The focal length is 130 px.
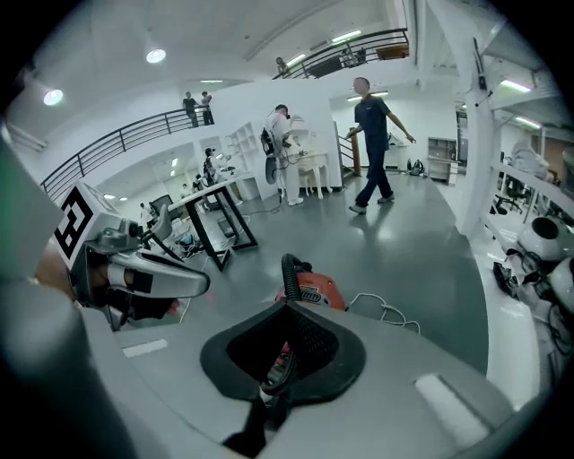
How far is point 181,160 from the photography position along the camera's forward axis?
383.1 cm

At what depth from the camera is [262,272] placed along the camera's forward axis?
45.39 inches

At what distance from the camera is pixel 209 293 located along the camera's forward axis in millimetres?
1033

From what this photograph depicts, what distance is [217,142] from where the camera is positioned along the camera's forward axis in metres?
4.08

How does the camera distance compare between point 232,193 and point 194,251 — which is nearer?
point 194,251

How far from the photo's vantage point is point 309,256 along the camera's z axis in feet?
3.84

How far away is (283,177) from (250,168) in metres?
1.69

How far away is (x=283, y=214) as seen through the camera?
7.010 feet

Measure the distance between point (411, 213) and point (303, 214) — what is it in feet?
4.68

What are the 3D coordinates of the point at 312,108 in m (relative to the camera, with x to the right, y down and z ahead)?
(0.464, -2.244, 1.927)

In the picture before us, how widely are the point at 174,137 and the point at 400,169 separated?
23.090ft

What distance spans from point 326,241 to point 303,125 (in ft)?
7.47

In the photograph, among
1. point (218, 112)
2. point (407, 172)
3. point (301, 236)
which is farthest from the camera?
point (218, 112)

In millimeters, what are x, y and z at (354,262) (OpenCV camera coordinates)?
(528, 237, 981)

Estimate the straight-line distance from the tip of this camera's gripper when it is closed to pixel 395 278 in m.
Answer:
1.01

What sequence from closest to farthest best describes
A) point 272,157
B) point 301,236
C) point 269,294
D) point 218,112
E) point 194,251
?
point 269,294, point 301,236, point 194,251, point 272,157, point 218,112

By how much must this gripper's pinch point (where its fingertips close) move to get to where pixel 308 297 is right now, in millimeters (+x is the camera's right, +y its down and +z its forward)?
(68, 129, 248)

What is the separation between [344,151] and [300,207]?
9.074 ft

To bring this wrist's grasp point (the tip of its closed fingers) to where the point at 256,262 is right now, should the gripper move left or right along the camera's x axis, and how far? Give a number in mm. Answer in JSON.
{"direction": "left", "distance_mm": 292}

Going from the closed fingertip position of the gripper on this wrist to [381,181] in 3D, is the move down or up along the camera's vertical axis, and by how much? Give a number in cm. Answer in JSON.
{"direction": "up", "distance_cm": 74.6}

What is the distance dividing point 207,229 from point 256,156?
6.857 ft

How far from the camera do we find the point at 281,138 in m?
1.74

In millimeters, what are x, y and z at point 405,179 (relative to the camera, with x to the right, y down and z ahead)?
(2714, -1193, 2397)

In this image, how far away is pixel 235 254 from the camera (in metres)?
1.48

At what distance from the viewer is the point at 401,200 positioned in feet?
5.41

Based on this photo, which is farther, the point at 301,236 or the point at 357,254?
the point at 301,236

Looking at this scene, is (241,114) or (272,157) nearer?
(272,157)
